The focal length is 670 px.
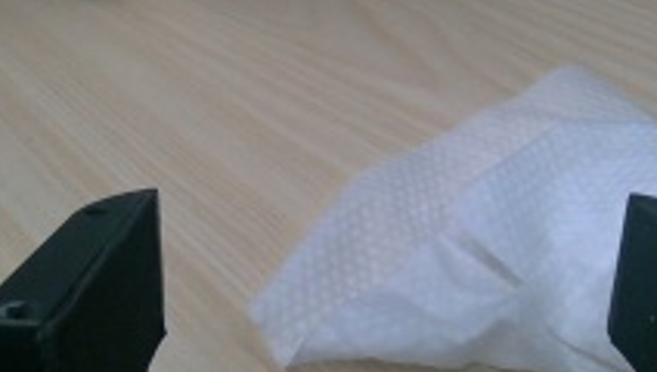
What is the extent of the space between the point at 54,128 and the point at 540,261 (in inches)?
6.52

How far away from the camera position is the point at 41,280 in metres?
0.07

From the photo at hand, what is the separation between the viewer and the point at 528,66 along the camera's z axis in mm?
232

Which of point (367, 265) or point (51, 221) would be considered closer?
point (367, 265)

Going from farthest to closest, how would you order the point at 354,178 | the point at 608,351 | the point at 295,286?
the point at 354,178 > the point at 295,286 > the point at 608,351

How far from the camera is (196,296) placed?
0.18m

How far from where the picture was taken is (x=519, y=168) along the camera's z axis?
179 mm

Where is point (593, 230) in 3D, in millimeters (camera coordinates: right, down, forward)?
(66, 11, 169)

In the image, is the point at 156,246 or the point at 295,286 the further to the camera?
the point at 295,286

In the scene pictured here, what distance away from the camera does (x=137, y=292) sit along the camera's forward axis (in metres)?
0.09

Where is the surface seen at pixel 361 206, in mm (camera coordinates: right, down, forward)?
(9, 6, 189)

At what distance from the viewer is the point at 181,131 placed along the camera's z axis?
0.23 metres

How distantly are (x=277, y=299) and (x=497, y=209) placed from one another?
0.06m

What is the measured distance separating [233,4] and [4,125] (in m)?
0.10

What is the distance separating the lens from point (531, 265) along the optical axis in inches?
6.44

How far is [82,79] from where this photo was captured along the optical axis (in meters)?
0.25

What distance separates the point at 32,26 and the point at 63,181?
93 mm
